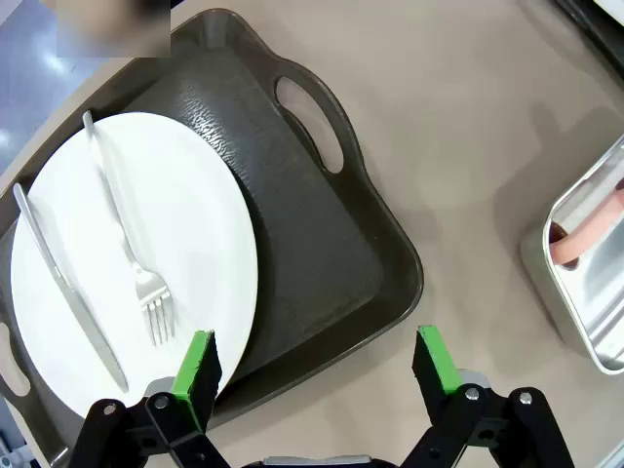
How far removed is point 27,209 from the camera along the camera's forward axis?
254 mm

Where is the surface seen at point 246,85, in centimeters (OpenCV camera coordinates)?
(-5.1, -12.4, 26.2)

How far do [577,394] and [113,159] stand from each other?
1.367ft

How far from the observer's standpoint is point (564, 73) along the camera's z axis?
23.1 centimetres

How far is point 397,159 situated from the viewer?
0.24m

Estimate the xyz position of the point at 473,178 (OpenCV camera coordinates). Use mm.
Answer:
(117, -44, 234)

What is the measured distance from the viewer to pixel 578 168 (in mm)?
222

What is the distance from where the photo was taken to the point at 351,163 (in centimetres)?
22.7

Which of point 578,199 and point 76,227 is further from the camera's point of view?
point 76,227

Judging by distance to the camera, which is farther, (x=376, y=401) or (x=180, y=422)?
(x=376, y=401)

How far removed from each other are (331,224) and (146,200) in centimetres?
13.9

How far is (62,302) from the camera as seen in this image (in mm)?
255

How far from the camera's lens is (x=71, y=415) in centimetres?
25.4

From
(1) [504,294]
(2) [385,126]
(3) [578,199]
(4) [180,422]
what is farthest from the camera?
(2) [385,126]

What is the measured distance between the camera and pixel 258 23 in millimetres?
270

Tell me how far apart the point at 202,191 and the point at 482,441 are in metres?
0.22

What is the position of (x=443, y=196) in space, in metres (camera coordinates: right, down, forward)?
(0.093, -0.030, 0.235)

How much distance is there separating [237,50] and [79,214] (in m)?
0.19

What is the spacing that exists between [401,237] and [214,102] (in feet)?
0.59

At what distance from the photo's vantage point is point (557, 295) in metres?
0.18

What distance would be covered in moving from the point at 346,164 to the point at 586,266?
0.20 meters

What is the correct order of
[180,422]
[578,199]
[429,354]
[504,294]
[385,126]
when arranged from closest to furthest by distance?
[180,422] < [429,354] < [578,199] < [504,294] < [385,126]

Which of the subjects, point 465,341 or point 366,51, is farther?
point 366,51
